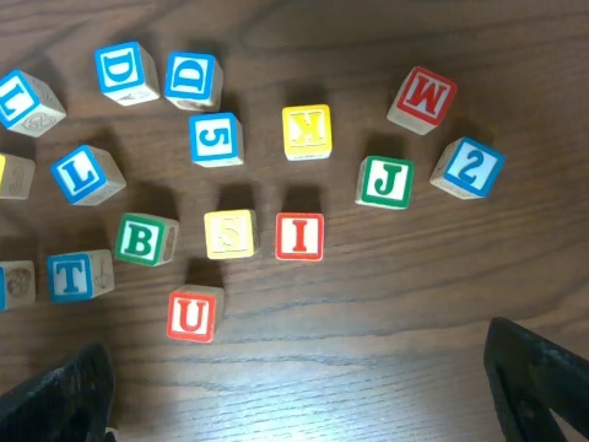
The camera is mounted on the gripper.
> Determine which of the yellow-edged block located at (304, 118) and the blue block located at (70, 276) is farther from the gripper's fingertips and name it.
the blue block
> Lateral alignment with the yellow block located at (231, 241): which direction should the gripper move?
left
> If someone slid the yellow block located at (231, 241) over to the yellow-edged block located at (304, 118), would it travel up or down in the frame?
up
